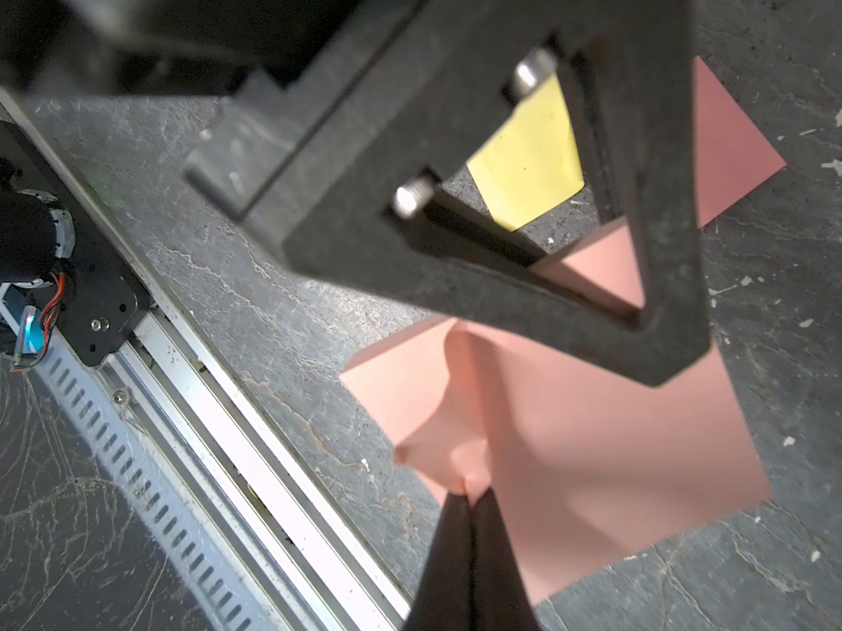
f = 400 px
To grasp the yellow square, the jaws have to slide right.
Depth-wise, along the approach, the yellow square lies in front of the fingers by 18.7 centimeters.
